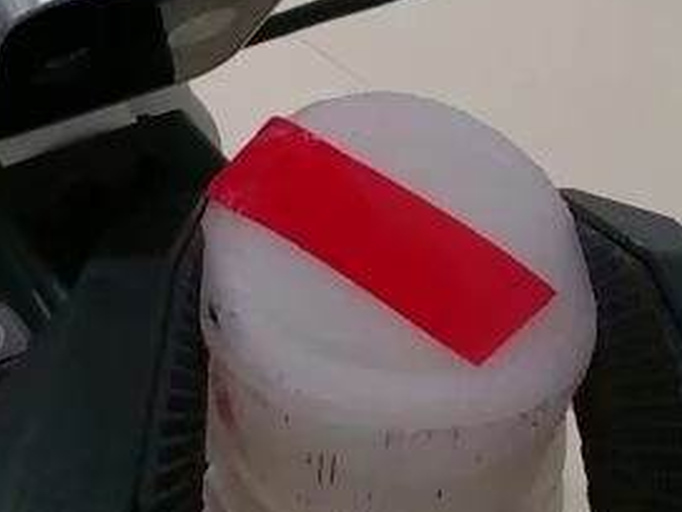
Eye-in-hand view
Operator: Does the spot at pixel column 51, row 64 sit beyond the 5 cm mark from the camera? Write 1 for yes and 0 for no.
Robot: 1
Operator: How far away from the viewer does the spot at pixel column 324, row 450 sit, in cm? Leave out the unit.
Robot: 7.9
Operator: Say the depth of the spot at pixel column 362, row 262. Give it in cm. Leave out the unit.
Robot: 8.2
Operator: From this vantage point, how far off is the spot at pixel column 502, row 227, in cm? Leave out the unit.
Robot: 8.6
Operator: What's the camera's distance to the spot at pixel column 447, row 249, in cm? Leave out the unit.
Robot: 8.2
